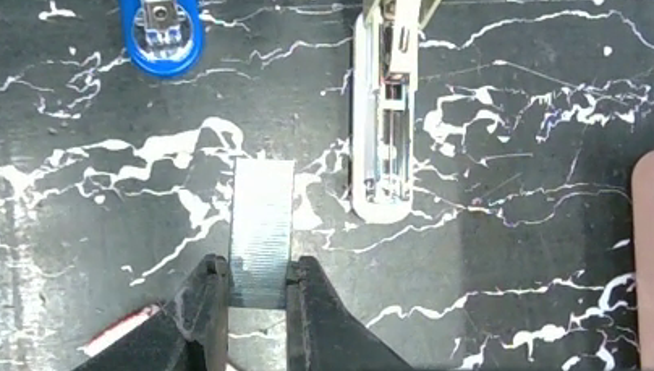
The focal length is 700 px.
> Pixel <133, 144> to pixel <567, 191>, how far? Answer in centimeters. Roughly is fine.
Roughly 22 centimeters
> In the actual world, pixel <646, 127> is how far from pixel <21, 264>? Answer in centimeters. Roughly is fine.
Roughly 33 centimeters
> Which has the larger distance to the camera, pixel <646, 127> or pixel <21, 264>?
Pixel <646, 127>
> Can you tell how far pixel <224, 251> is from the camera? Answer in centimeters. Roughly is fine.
Roughly 34 centimeters
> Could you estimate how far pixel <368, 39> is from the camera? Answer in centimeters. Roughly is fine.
Roughly 34 centimeters
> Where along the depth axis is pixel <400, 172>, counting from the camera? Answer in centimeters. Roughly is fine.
Roughly 34 centimeters
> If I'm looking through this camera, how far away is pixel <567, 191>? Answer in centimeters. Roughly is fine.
Roughly 37 centimeters
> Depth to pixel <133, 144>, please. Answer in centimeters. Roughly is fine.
Roughly 33 centimeters
